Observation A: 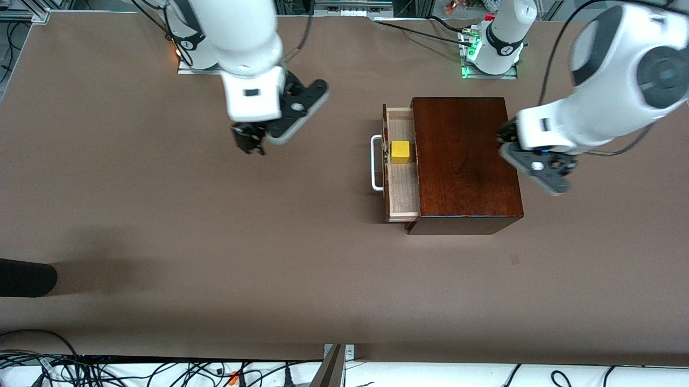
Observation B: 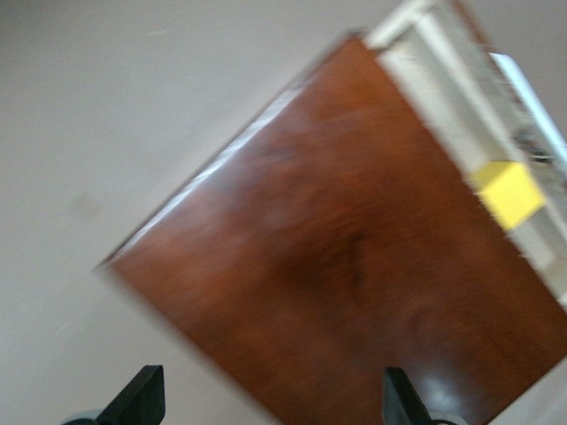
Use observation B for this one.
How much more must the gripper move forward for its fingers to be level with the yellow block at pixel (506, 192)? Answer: 19.4 cm.
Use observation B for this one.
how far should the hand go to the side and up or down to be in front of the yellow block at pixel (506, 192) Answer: Right: 20.7 cm and up: 8.5 cm.
